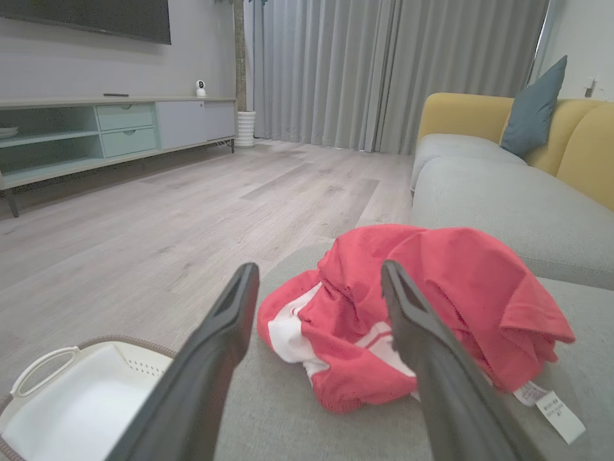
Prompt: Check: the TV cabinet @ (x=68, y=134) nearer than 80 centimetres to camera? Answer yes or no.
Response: No

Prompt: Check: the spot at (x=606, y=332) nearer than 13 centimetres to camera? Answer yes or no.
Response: No

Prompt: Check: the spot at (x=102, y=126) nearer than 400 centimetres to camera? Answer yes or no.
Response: Yes

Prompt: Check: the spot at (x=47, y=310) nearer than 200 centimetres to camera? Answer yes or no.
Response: Yes

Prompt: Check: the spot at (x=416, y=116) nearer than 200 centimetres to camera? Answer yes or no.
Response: No

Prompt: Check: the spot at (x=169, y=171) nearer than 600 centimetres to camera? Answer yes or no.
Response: Yes

